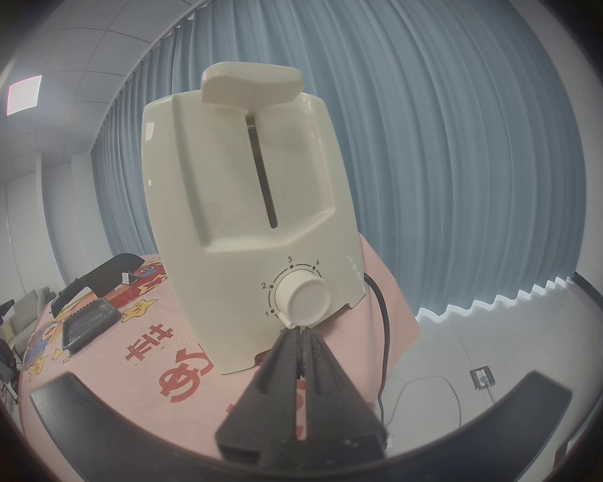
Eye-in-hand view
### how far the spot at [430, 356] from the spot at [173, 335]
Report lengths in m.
1.066 m

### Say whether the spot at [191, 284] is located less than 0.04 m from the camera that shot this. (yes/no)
no

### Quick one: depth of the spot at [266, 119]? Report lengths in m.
0.078 m

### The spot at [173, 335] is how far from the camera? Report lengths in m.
0.126 m

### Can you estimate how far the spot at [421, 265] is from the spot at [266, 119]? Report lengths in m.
1.013 m

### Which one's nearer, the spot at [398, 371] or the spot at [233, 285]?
the spot at [233, 285]

